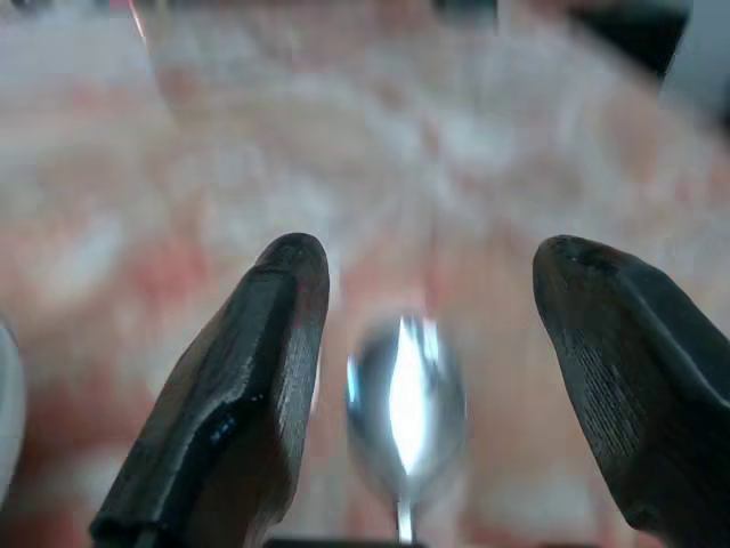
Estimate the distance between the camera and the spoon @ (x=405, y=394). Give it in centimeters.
About 15.9 cm
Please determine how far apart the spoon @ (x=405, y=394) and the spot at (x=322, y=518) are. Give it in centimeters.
About 4.7 cm
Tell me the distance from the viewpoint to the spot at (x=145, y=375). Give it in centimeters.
About 17.7 cm
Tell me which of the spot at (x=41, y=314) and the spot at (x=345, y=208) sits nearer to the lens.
The spot at (x=41, y=314)
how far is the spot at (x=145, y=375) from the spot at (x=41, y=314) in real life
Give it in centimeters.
About 6.7 cm
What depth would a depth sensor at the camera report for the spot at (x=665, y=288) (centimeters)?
About 6.9 cm
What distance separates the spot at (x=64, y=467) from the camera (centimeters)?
About 15.0 cm
